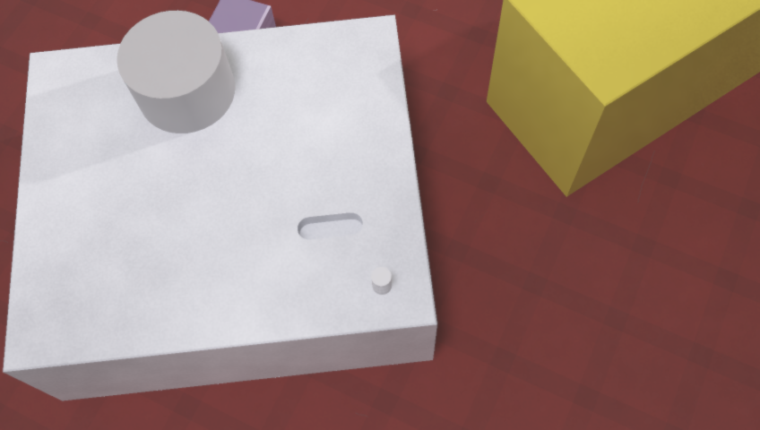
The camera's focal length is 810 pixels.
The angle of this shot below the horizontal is 66 deg.
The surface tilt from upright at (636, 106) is 0 deg.
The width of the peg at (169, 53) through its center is 4 centimeters.
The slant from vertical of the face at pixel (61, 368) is 2 deg.
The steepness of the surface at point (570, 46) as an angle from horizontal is 0 deg.
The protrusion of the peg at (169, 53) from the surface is 2 centimeters.
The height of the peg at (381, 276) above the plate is 1 centimeter.
